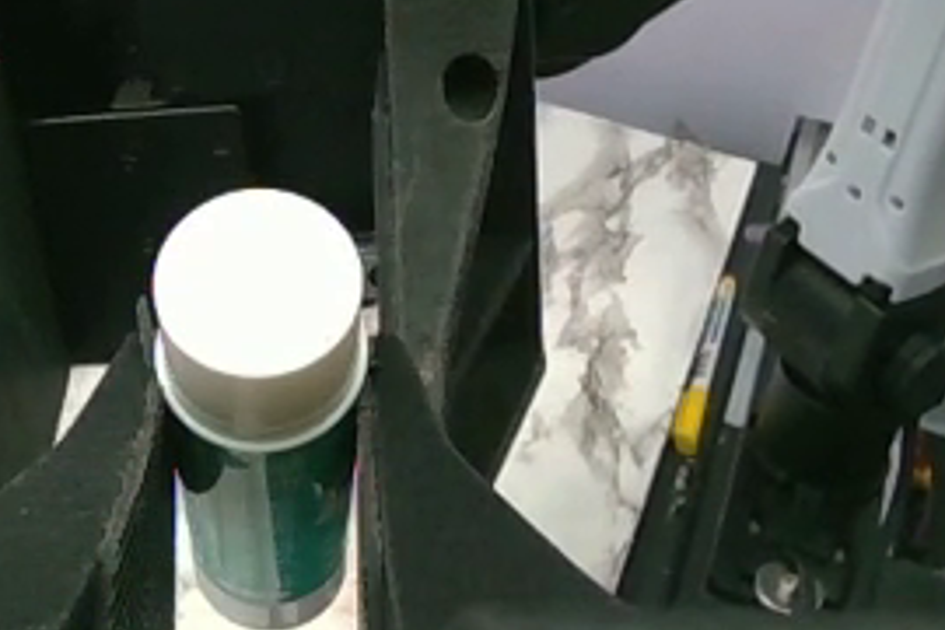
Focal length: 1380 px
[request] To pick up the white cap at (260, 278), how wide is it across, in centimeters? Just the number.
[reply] 1.7
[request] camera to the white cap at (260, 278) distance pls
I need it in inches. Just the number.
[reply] 4.5
